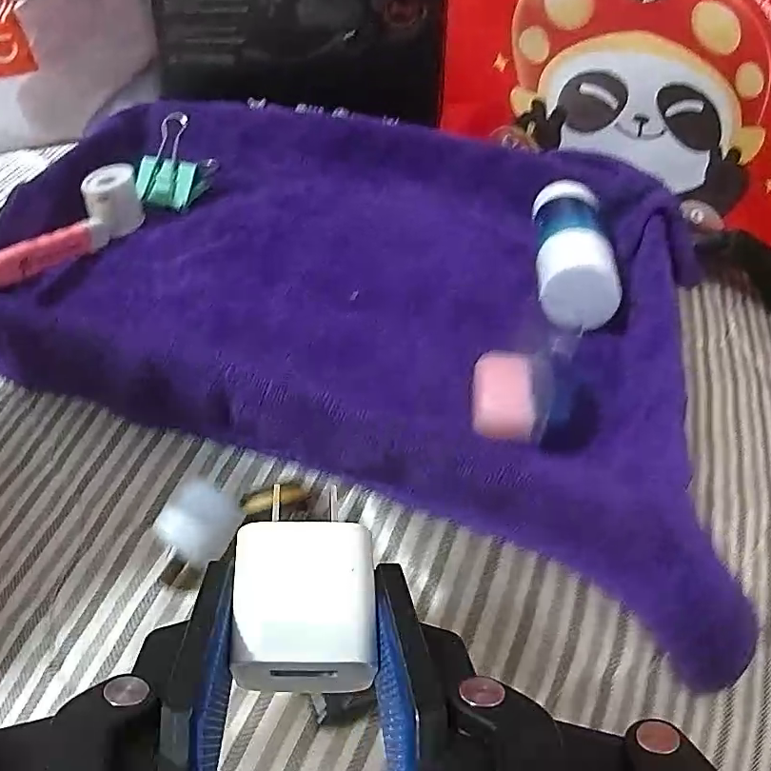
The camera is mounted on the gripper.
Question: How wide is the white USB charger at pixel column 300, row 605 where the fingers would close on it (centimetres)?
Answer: 2.6 cm, roughly.

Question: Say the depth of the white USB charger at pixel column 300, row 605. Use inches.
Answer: Estimated at 4.1 in.

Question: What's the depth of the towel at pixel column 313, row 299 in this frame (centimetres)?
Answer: It's roughly 25.2 cm from the lens.

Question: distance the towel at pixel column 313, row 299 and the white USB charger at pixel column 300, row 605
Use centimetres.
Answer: Looks like 17.4 cm.

